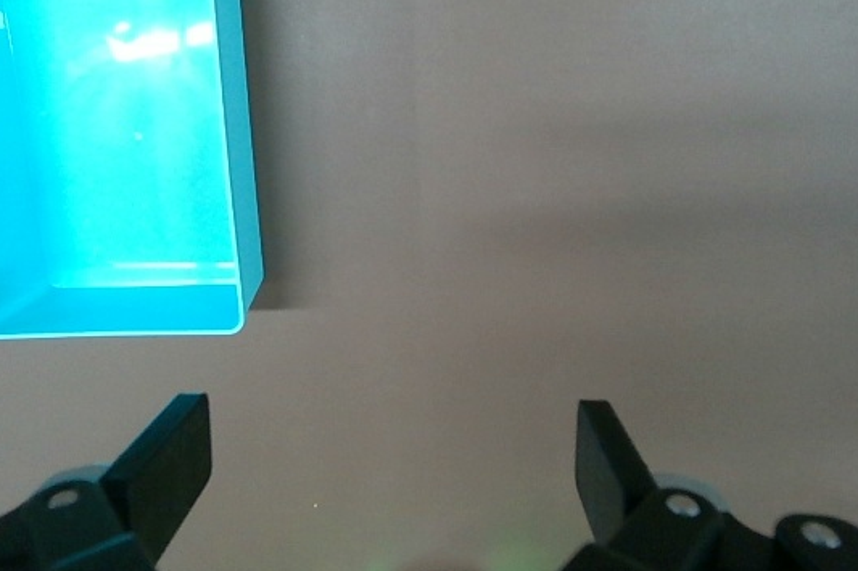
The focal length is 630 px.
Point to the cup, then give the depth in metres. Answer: Not in frame
